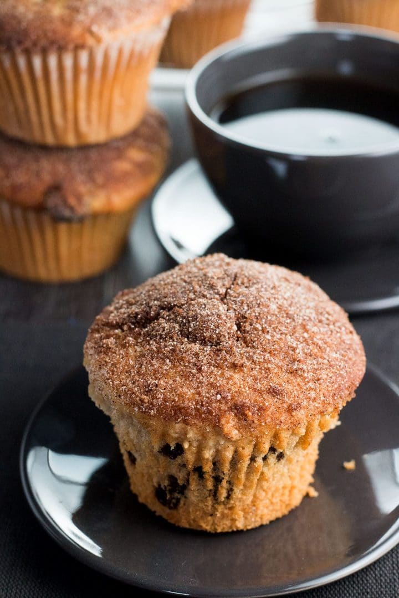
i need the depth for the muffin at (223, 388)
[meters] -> It's roughly 0.295 meters from the lens.
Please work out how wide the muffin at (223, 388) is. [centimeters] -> It's about 7.3 centimeters across.
